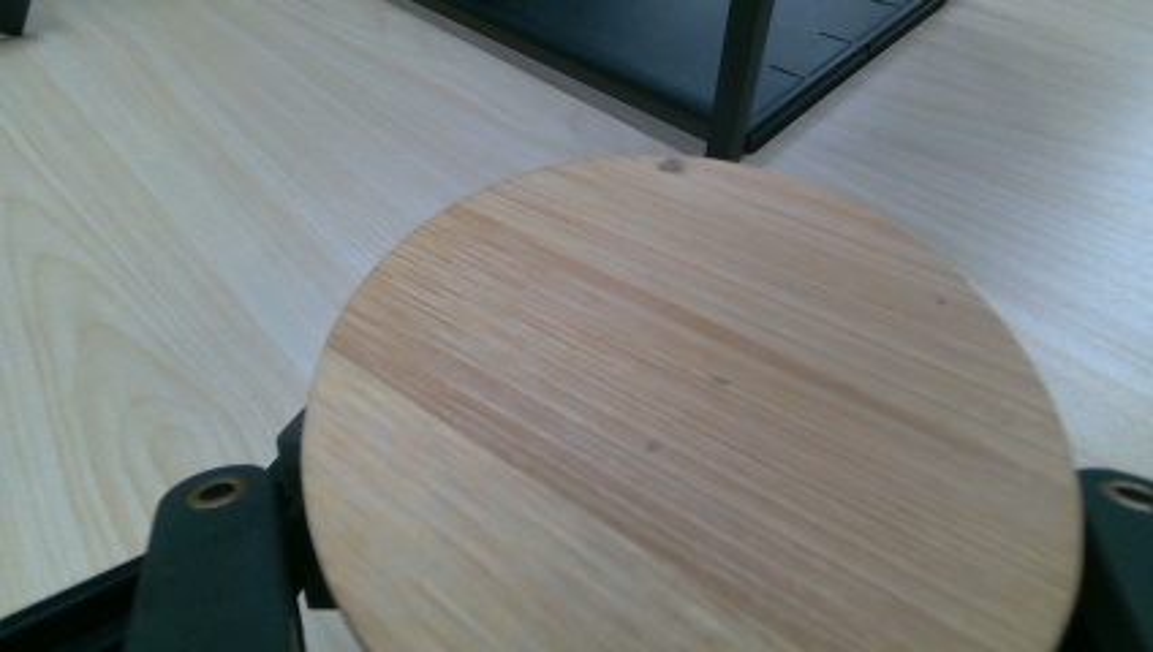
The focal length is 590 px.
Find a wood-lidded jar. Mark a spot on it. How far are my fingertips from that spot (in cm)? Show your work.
Where the fingertips would meet: pixel (622, 359), depth ≈ 11.2 cm
Wood-lidded jar: pixel (689, 408), depth ≈ 5.7 cm
Ahead = object depth - fingertip depth = 5.7 - 11.2 = -5.5 cm
Right of the fingertips ≈ 0.2 cm
Down from the fingertips ≈ 0.1 cm
Distance = sqrt(ahead^2 + right^2 + down^2) = sqrt((-5.5)^2 + 0.2^2 + 0.1^2) = 5.5 cm
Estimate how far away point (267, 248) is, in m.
0.193
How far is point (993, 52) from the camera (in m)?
0.266
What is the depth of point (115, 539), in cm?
13.4
